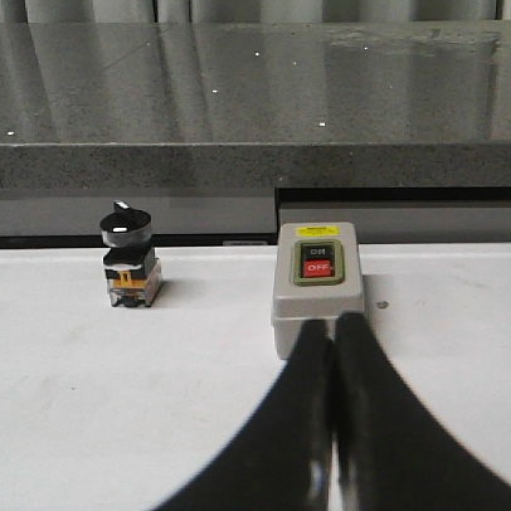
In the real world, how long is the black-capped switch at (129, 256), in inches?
3.0 in or so.

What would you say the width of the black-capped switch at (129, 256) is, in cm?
Best guess: 3.5 cm.

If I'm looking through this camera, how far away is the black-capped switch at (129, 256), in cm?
It's about 44.6 cm away.

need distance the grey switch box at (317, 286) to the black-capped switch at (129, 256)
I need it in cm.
That's roughly 14.4 cm.

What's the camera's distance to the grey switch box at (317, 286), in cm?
It's about 40.0 cm away.

